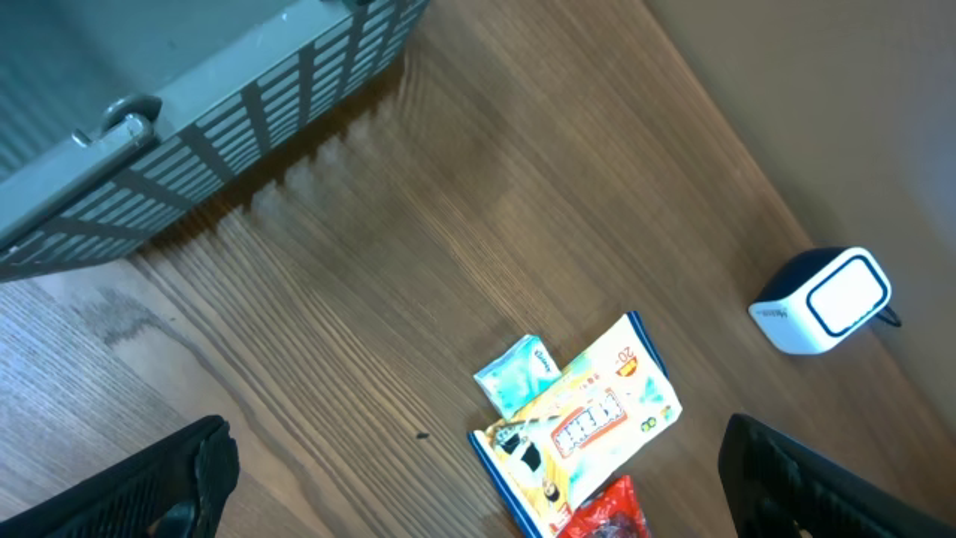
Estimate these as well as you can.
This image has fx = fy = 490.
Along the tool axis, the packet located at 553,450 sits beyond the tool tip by 285 mm.
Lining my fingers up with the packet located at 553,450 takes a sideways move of 74 mm right.
